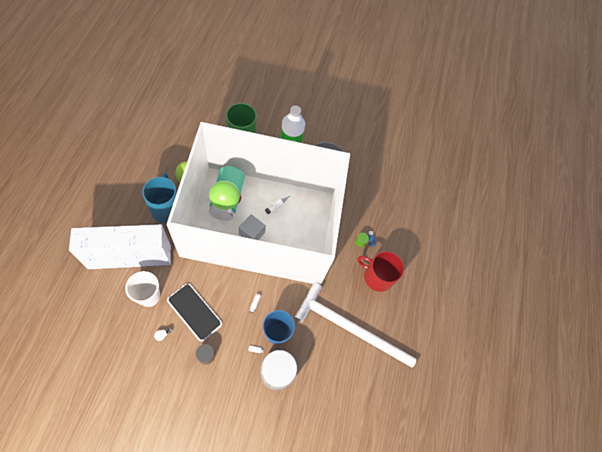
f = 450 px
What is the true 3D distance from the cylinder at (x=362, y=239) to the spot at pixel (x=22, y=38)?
Around 1.30 m
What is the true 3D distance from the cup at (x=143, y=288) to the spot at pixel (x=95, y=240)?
Around 0.19 m
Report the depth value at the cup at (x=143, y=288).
Around 1.19 m
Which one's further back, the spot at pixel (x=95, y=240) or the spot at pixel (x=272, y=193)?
The spot at pixel (x=272, y=193)
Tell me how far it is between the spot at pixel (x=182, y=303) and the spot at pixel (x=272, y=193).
Around 0.41 m
